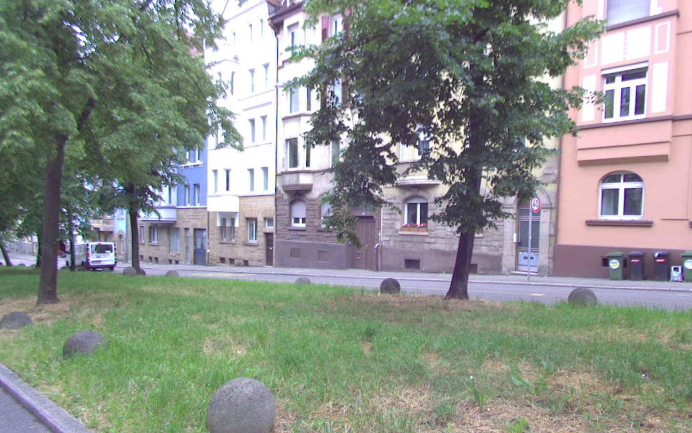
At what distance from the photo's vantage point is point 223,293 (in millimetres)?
11991

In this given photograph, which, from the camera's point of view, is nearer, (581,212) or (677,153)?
(677,153)

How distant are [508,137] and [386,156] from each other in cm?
211

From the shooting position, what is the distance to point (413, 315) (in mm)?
7223

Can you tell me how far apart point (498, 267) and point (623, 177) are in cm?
561

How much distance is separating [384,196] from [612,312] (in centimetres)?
470

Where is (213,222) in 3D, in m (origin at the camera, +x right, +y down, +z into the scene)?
(-9.65, 0.50, 36.26)

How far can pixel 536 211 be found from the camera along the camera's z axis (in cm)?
1629

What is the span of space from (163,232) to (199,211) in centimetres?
667

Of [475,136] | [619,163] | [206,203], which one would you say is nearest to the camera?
[475,136]

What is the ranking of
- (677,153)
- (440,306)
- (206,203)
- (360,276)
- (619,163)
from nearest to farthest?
1. (440,306)
2. (677,153)
3. (619,163)
4. (360,276)
5. (206,203)

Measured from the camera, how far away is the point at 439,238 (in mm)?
21421

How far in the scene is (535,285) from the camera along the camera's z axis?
608 inches

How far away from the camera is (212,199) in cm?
3430

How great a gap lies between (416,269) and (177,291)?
1232 cm

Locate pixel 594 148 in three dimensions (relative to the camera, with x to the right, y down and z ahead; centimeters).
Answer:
(870, -230, 1641)

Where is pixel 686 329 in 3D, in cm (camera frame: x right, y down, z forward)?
(401, 128, 532)

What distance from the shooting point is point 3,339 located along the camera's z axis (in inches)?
312

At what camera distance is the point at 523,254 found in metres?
18.7

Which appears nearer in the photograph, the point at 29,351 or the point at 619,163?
the point at 29,351

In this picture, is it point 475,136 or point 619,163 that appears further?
point 619,163

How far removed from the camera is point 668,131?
581 inches

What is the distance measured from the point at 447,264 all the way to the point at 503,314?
1416cm
